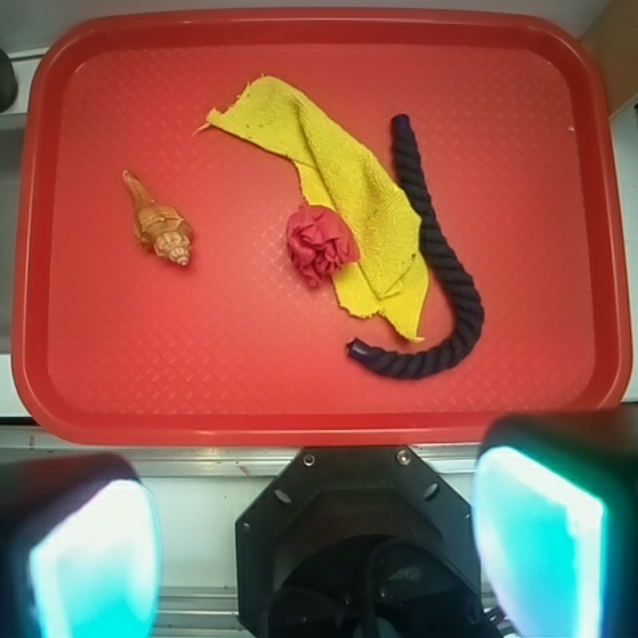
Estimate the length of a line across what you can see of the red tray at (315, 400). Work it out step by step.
Actual size ≈ 42.6 cm
Opposite edges: (19, 227), (620, 227)
Size in the image = 620 - 19 = 601 px
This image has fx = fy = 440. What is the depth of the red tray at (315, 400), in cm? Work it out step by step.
Distance = focal length × actual size / size in the image = 440 × 42.6 / 601 = 31.2 cm
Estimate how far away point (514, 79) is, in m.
0.326
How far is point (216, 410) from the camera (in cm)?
30.3
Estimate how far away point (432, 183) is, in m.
0.318
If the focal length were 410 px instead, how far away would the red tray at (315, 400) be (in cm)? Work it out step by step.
Distance = focal length × actual size / size in the image = 410 × 42.6 / 601 = 29.1 cm
